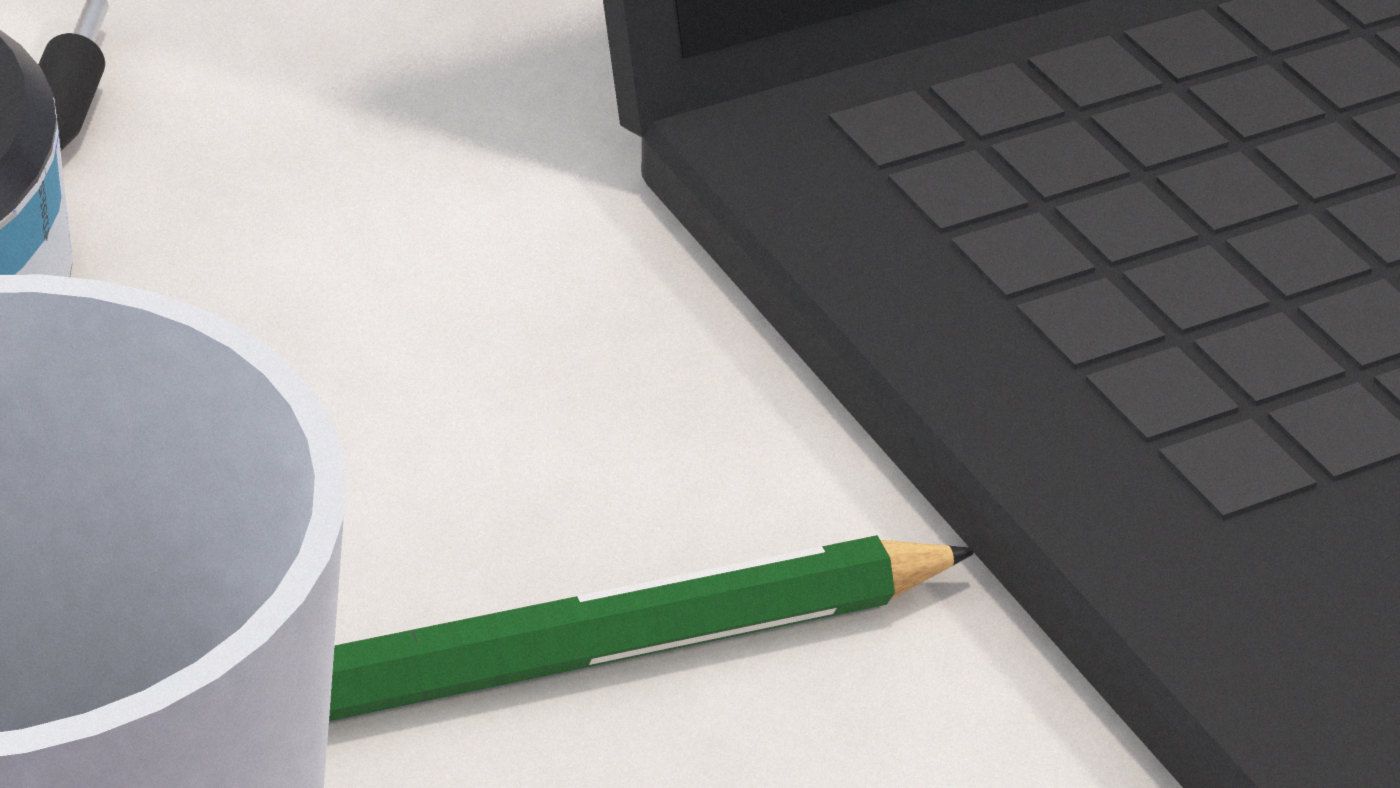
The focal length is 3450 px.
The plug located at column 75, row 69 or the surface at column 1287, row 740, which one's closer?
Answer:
The surface at column 1287, row 740
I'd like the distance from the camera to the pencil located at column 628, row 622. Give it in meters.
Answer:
Approx. 0.467 meters
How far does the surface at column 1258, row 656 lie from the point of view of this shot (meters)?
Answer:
Approx. 0.459 meters
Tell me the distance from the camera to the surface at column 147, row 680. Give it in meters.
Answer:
Approx. 0.375 meters
